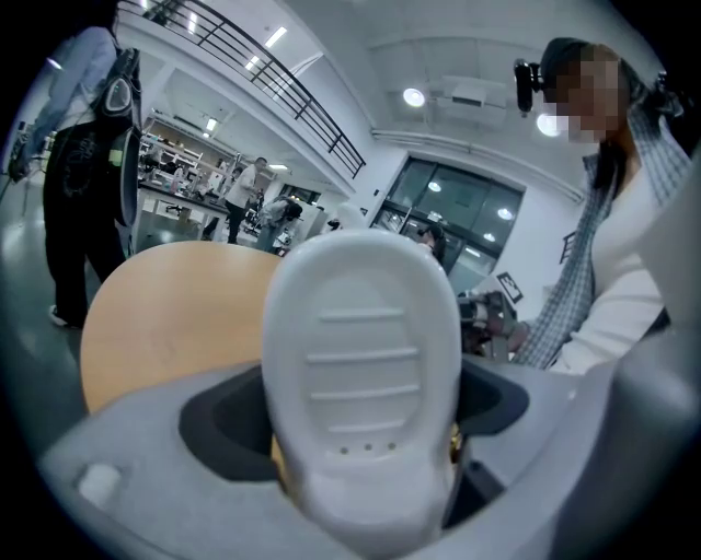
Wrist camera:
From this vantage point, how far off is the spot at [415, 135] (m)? 3.08 m
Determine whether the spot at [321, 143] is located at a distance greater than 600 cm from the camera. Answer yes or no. no
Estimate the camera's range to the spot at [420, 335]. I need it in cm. 8 cm
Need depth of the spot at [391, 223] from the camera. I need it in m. 4.05 m
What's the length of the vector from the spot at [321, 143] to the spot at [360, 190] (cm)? 158 cm
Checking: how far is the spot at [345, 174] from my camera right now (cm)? 365 cm
